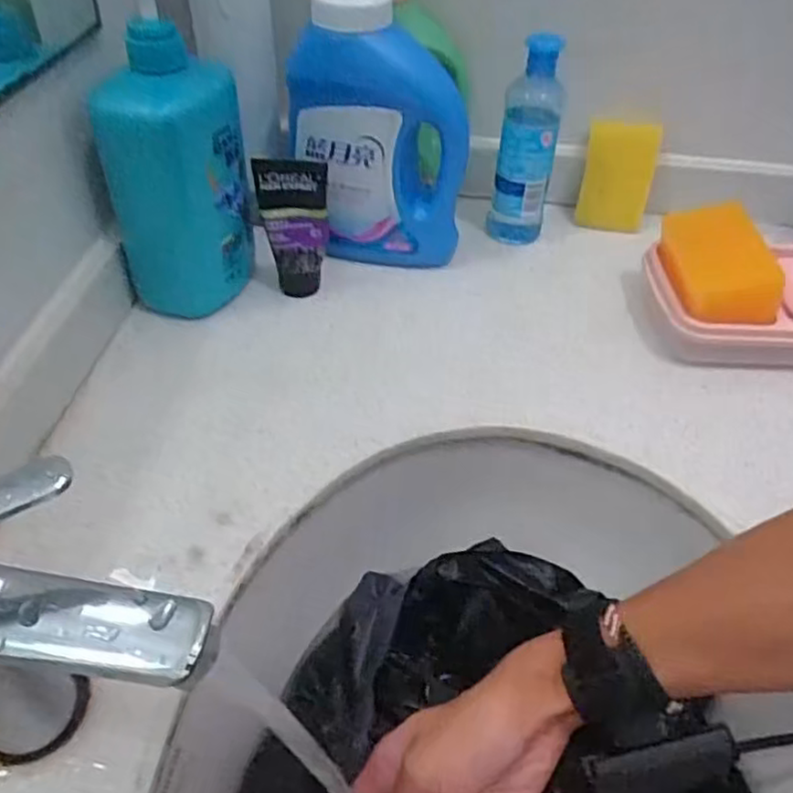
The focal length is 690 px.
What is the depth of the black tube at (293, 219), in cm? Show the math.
Endpoints: (288, 159), (292, 297)
Physical span ≈ 10.5 cm
Span in the image = √((292 − 288)² + (297 − 159)²) = 138 px
Depth = focal length × physical span / span in the image = 690 × 10.5 / 138 = 52.5 cm
